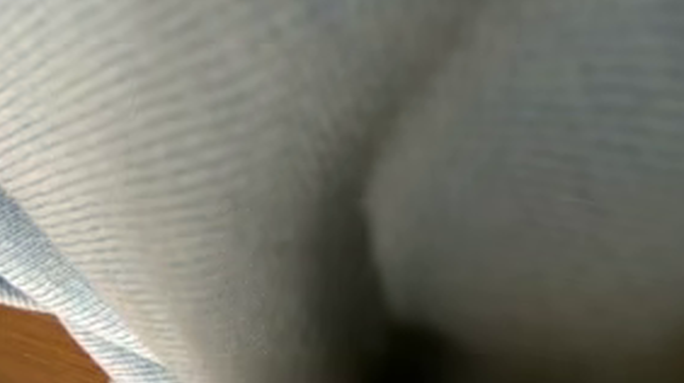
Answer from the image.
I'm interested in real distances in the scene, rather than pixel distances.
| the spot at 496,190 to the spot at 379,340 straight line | 2.5 centimetres |
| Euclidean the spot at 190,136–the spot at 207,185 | 0.5 centimetres |
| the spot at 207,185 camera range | 7.4 centimetres |
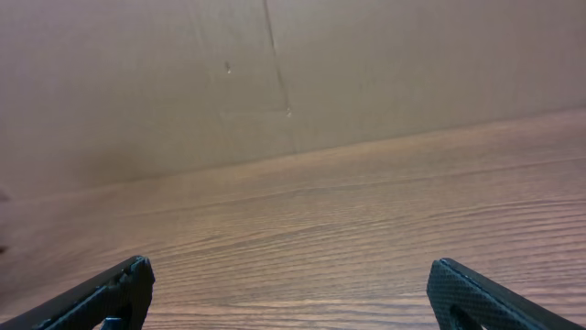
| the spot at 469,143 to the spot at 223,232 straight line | 44.4 centimetres |
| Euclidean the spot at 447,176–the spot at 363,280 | 23.2 centimetres |
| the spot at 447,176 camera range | 44.4 centimetres |
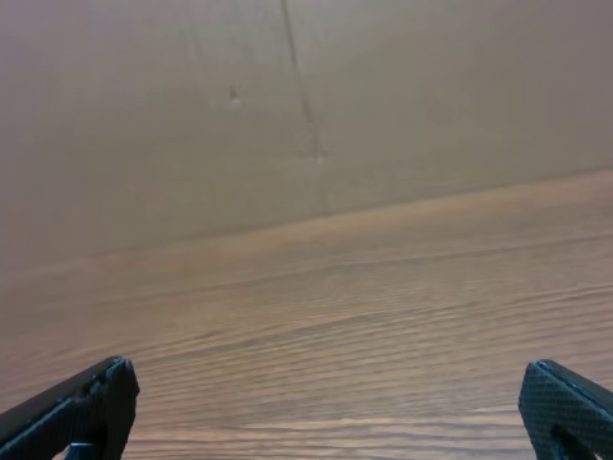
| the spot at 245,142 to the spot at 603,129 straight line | 50.5 centimetres |
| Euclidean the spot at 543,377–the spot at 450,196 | 55.2 centimetres |
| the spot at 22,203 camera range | 72.9 centimetres |
